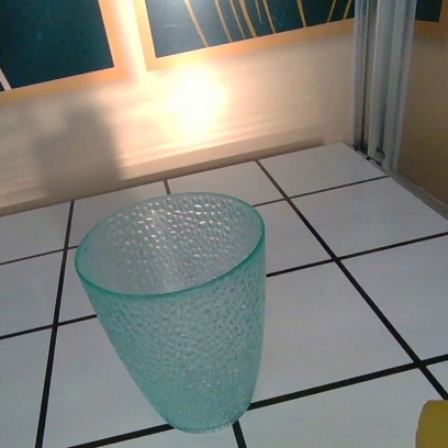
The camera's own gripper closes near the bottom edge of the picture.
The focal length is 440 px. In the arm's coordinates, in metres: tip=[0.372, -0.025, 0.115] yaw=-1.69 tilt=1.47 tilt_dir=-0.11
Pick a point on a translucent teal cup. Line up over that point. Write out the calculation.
Translucent teal cup: pixel (174, 302)
Going straight down, the gripper lands: below the picture
Offset right in the picture ≈ -0.009 m
Offset up in the picture ≈ 0.059 m
Picture right, in the arm's axes = (cos(yaw), sin(yaw)) = (cos(-1.69), sin(-1.69)) = (-0.119, -0.993)
Picture up, in the arm's axes = (-sin(yaw), cos(yaw)) = (0.993, -0.119)
Move = offset right × picture right + offset up × picture up = -0.009 × (-0.119, -0.993) + 0.059 × (0.993, -0.119) = (0.060, 0.002) m
Target = tip + move = (0.372, -0.025) + (0.060, 0.002) = (0.432, -0.023) m
Length of the move = √(0.060² + 0.002²) = 0.060 m
Already lined up (within 0.02 m)? 0.060 ≥ 0.02, so no
